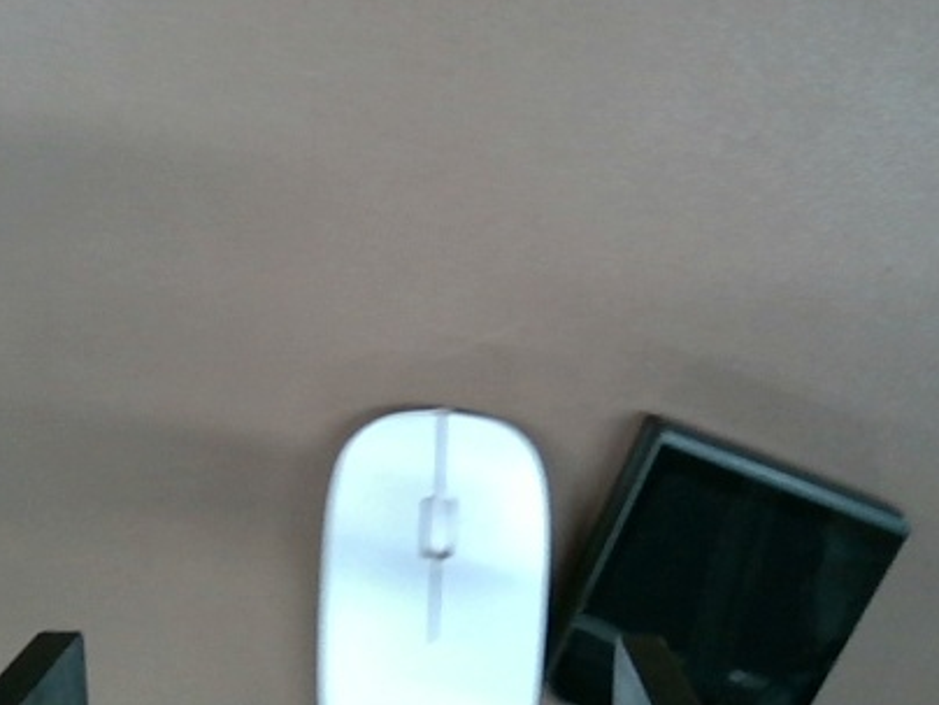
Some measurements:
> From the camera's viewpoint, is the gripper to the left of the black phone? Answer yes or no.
Yes.
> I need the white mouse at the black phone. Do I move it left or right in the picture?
Right.
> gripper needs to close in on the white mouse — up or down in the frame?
Up.
